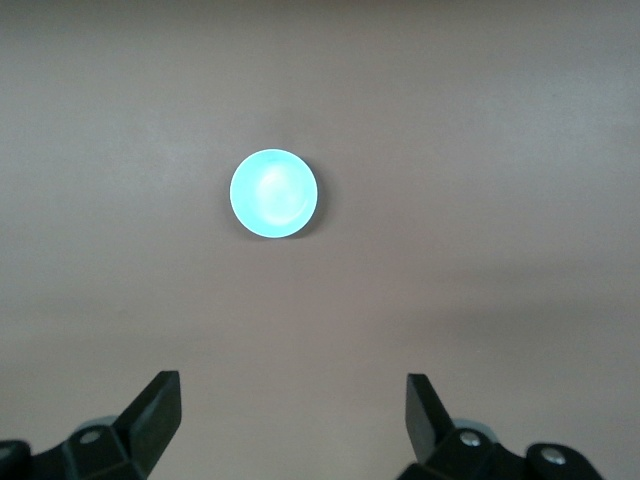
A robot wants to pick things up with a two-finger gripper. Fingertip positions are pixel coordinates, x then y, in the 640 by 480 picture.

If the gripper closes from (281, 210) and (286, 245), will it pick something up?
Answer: Yes

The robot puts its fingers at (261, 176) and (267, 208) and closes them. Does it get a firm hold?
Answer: No

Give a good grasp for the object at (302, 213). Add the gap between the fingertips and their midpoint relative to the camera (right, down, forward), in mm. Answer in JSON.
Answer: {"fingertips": [[275, 145], [276, 176]], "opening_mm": 44, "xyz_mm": [-67, -115, 553]}

